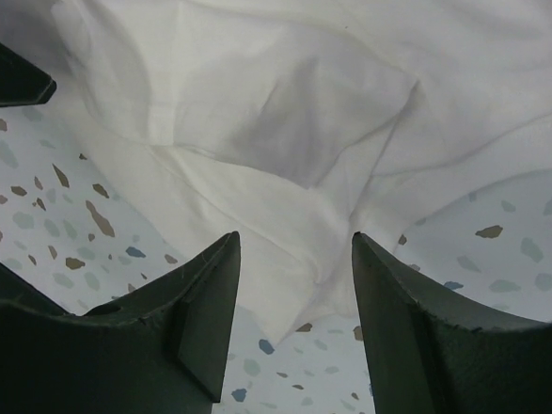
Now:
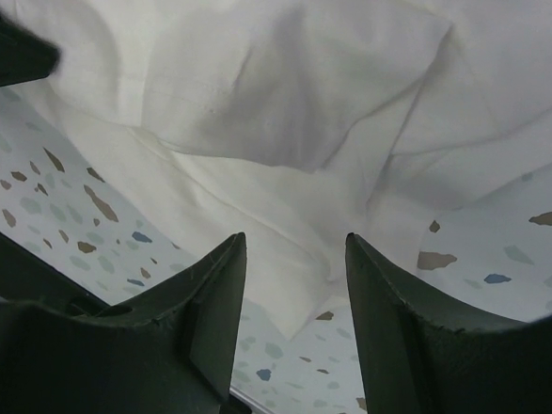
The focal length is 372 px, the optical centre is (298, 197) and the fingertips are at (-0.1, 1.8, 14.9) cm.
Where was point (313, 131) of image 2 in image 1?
[312, 153]
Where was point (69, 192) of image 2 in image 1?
[68, 207]
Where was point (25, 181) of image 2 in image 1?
[24, 195]
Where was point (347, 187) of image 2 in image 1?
[335, 202]
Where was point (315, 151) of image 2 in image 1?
[312, 169]
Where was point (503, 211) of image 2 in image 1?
[456, 226]
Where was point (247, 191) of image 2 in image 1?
[249, 206]
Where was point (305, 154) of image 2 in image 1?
[305, 171]
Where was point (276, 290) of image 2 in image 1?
[267, 295]
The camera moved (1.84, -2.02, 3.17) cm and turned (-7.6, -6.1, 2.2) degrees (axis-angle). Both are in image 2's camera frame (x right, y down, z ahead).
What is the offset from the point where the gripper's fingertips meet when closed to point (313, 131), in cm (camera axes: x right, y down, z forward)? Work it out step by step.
In image 1: (312, 153)
Lens distortion: small
Corrected for the turn = (312, 153) rotated by (7.6, 6.1, -2.2) degrees = (350, 100)
Parallax in x = 350 - 313 = 37 px
Pixels from centre = 350 - 298 = 52 px
Depth = (focal length * move right - pixels from centre * move ahead) / parallax = (372 * 1.84 - 52 * 3.17) / 37 = (684.48 - 164.84) / 37 = 519.64 / 37 = 14.0 cm
Right of the camera = (x - centre x) * depth / focal length = (313 - 298) * 14.0 / 372 = 0.6 cm
Down from the camera = (y - centre y) * depth / focal length = (131 - 197) * 14.0 / 372 = -2.5 cm
From the fingertips = (right, down, depth) - fingertips = (0.6, -2.5, 14.0) - (-0.1, 1.8, 14.9) = (0.7, -4.3, -0.9) cm
Between the fingers? no
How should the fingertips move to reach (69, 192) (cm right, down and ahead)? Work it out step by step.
In image 1: (68, 207)
Lens distortion: small
Corrected for the turn = (68, 207) rotated by (7.6, 6.1, -2.2) degrees = (118, 166)
Parallax in x = 118 - 69 = 49 px
Pixels from centre = 118 - 298 = -180 px
Depth = (focal length * move right - pixels from centre * move ahead) / parallax = (372 * 1.84 - (-180) * 3.17) / 49 = (684.48 - (-570.6)) / 49 = 1255.08 / 49 = 25.6 cm
Right of the camera ~ -16.0 cm
Down from the camera ~ -0.4 cm
From the fingertips = (right, down, depth) - fingertips = (-16.0, -0.4, 25.6) - (-0.1, 1.8, 14.9) = (-15.9, -2.2, 10.7) cm
Between the fingers? no
